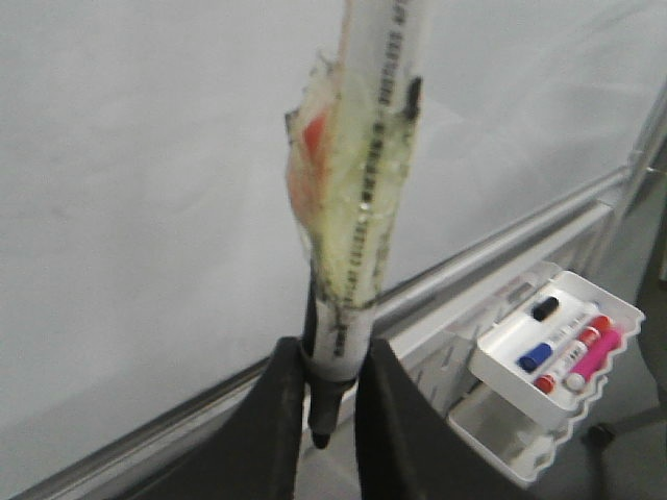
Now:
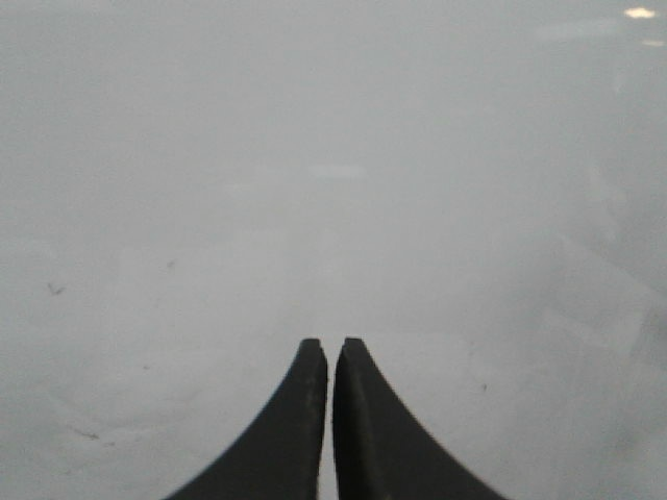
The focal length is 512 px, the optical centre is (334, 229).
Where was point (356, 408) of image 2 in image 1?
on the gripper
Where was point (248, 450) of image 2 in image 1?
on the gripper
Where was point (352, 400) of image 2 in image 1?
on the gripper
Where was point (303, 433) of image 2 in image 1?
on the gripper
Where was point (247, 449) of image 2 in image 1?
on the gripper
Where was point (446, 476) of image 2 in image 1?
on the gripper
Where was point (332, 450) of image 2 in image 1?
on the gripper
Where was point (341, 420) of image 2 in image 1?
on the gripper
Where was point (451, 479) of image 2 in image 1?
on the gripper
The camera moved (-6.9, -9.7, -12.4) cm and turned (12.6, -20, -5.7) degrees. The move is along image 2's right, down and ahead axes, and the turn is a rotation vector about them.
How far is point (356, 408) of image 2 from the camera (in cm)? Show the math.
Match in image 1: it moves with the camera, so can't triangulate
Depth by eye ≈ 8.4 cm
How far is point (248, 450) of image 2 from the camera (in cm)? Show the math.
Match in image 1: it moves with the camera, so can't triangulate
Depth by eye ≈ 7.1 cm
